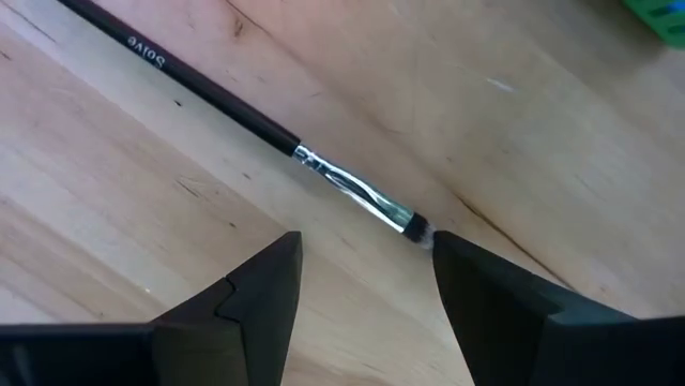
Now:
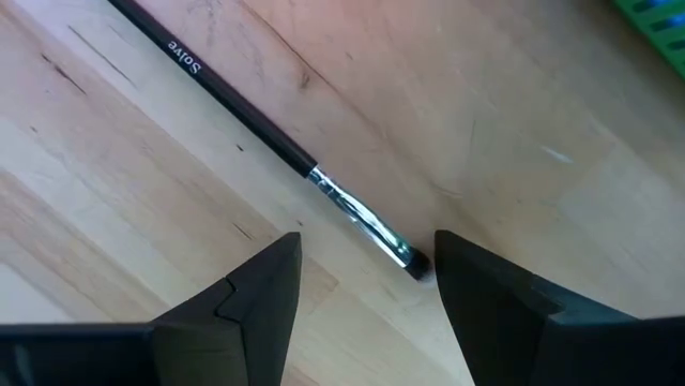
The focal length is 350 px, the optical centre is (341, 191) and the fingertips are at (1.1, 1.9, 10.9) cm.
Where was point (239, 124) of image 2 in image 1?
[186, 91]
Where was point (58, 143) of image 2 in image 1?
out of view
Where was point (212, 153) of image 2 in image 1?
[147, 110]
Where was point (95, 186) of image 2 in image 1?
[32, 155]
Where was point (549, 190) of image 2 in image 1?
[497, 122]
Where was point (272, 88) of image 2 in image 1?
[206, 40]
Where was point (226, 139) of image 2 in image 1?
[162, 96]
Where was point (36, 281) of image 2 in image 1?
out of view
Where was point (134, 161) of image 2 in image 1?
[69, 126]
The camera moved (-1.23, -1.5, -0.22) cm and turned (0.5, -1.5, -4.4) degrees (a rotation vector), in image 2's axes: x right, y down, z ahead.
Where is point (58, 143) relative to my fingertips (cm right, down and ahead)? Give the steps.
Match in image 1: out of view, so can't triangulate
Depth ~ 10.7 cm
Right of the camera ~ -8.8 cm
Down from the camera ~ -1.5 cm
Offset = (right, down, depth) - fingertips = (-8.8, -1.5, 10.7) - (1.1, 1.9, 10.9) = (-9.9, -3.4, -0.2) cm
Between the fingers? no
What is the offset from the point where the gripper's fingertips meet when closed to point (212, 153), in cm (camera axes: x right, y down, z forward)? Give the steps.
Match in image 1: (147, 110)
Lens distortion: small
With the camera's turn undone = (147, 110) rotated by (-0.5, 1.5, 4.4) degrees = (166, 100)
Parallax in y = 100 - 153 = -53 px
Pixels from centre = 100 - 191 = -91 px
Depth = (focal length * move down - pixels from centre * move ahead) / parallax = (350 * (-1.5) - (-91) * (-0.22)) / (-53) = (-525 - 20.02) / (-53) = -545.02 / (-53) = 10.3 cm
Right of the camera = (x - centre x) * depth / focal length = (212 - 341) * 10.3 / 350 = -3.8 cm
Down from the camera = (y - centre y) * depth / focal length = (153 - 191) * 10.3 / 350 = -1.1 cm
Offset = (right, down, depth) - fingertips = (-3.8, -1.1, 10.3) - (1.1, 1.9, 10.9) = (-4.9, -3.0, -0.6) cm
Between the fingers? no
